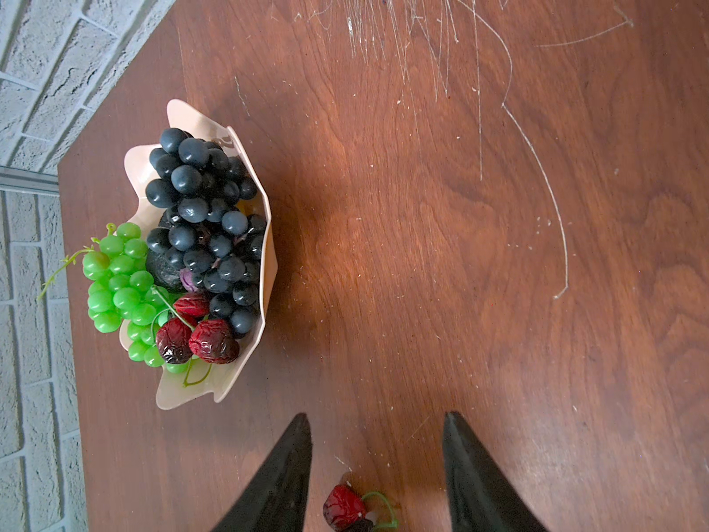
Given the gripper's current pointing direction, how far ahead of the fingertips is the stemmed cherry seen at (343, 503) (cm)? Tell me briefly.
6.3 cm.
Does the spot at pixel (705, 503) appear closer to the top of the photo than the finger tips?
No.
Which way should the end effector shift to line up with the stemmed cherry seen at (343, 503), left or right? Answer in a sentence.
For the stemmed cherry seen at (343, 503), it's left.
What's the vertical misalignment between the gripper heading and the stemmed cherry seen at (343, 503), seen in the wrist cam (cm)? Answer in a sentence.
Offset is 16.9 cm down.
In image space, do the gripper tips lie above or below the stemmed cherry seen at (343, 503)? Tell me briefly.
The gripper tips appear above the stemmed cherry seen at (343, 503) in the frame.
